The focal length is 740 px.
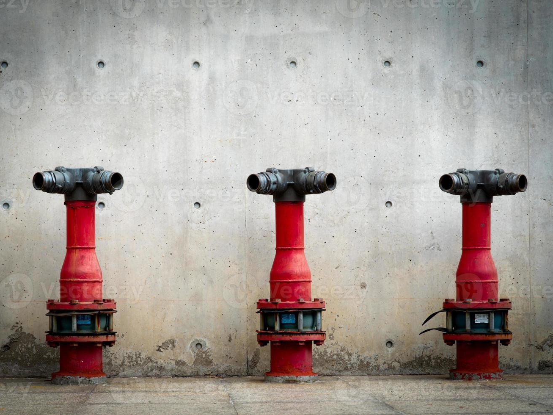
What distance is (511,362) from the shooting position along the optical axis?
8.68 meters

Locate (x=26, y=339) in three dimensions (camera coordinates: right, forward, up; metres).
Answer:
(-2.82, 8.31, -1.49)

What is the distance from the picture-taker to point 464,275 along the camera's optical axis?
7863 mm

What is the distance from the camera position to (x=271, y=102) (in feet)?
28.4

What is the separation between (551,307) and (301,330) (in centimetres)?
321

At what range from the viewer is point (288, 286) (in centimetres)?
768

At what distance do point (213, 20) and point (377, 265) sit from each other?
3448 millimetres

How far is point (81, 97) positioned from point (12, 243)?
184cm

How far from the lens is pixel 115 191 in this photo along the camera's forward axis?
8467mm

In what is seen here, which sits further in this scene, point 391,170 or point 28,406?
point 391,170

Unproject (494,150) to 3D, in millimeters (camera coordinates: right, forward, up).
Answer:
(2592, 8806, 672)

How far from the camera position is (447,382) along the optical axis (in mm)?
7662

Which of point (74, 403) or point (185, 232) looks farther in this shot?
point (185, 232)

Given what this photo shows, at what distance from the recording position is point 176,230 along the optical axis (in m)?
8.52

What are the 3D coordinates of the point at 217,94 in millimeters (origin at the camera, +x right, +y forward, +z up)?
(-687, 8611, 1321)

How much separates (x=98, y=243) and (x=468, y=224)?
414 centimetres

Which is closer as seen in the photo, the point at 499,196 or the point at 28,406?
the point at 28,406

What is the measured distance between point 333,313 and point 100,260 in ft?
9.05

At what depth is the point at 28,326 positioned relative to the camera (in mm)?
8318

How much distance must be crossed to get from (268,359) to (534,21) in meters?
5.09

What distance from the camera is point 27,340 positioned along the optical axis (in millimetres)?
8310
